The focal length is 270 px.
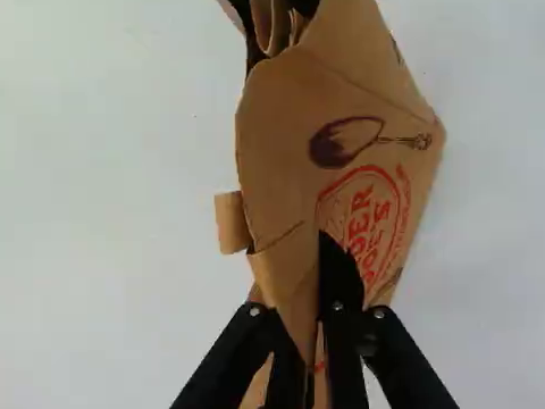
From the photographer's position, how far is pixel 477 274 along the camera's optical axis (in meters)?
0.356

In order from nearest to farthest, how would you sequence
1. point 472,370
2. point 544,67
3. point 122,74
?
point 544,67 < point 472,370 < point 122,74

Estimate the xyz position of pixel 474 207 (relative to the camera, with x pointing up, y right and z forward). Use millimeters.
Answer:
(-4, 287, 346)

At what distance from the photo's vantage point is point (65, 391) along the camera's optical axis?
74.5 cm

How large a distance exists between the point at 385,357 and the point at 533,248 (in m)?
0.383

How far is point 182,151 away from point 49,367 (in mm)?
675

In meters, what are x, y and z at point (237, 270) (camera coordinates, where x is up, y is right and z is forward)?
(-0.119, -0.061, 0.507)

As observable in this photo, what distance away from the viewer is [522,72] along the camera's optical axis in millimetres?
301

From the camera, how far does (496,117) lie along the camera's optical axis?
31.9 cm

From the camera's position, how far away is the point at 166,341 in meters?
0.595

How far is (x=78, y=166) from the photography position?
2.007 ft

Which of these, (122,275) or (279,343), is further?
(122,275)

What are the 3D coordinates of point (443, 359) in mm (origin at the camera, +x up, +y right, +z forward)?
(-246, 268, 392)

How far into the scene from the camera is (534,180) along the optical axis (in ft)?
1.025

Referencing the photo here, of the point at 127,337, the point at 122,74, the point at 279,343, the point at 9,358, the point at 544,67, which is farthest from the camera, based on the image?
the point at 9,358

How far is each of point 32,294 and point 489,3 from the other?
3.499 feet

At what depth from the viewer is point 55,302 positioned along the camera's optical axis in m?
0.704

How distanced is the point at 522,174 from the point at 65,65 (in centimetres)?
82.8

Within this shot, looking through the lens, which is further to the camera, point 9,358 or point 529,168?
point 9,358

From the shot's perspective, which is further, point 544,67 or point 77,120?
point 77,120

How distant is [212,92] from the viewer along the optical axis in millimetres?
475

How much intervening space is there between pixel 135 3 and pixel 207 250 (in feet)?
1.503

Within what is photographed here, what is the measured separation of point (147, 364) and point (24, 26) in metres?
0.752
